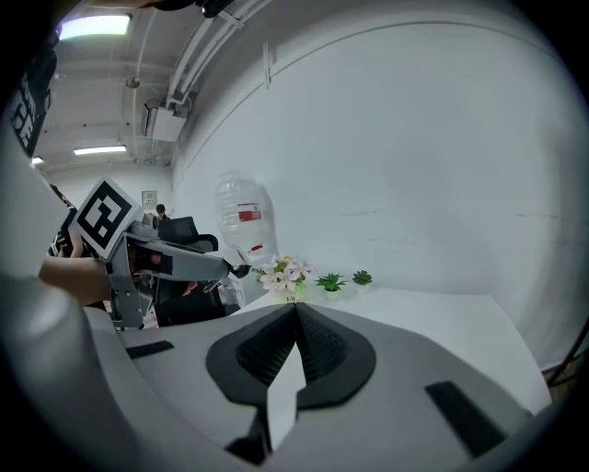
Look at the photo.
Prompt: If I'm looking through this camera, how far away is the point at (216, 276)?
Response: ~0.15 m.

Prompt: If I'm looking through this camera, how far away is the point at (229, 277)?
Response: ~0.78 m.

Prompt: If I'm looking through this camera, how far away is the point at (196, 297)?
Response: ~0.69 m.

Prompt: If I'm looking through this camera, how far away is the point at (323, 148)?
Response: ~0.61 m.

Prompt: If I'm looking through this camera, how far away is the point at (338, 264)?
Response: ~0.66 m.

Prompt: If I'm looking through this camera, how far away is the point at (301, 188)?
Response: ~0.72 m.

